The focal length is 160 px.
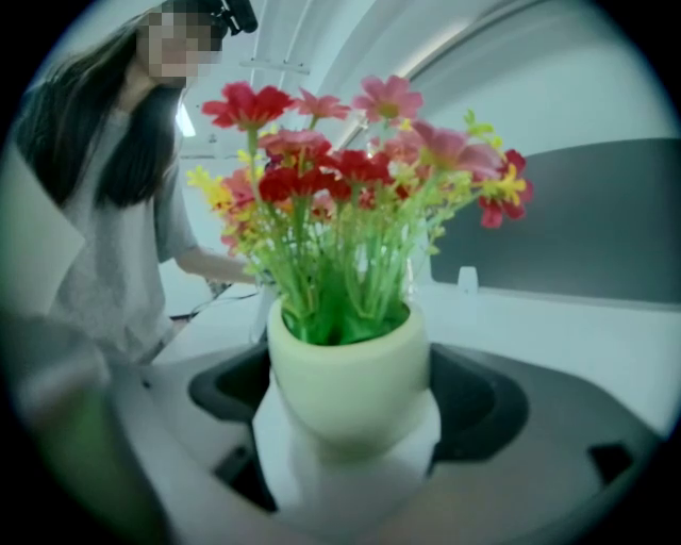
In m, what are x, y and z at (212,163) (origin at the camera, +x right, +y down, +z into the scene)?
(-3.130, -2.522, 2.795)

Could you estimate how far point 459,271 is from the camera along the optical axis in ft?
1.088

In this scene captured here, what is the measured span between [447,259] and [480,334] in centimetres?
21.9

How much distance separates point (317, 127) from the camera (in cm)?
106.9

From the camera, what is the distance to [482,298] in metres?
0.265

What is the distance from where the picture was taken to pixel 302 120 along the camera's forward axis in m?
1.093

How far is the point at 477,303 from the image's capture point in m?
0.256

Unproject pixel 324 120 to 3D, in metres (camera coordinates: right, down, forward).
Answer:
(-0.148, -1.164, 0.995)

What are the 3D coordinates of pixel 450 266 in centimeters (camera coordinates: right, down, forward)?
(26.3, -0.4, 34.8)

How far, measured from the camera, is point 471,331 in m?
0.190

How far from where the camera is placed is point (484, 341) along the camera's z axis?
0.529ft

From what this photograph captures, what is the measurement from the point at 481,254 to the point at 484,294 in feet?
0.281

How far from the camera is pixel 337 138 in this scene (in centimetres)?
118.0

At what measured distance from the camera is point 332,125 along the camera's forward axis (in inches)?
40.64
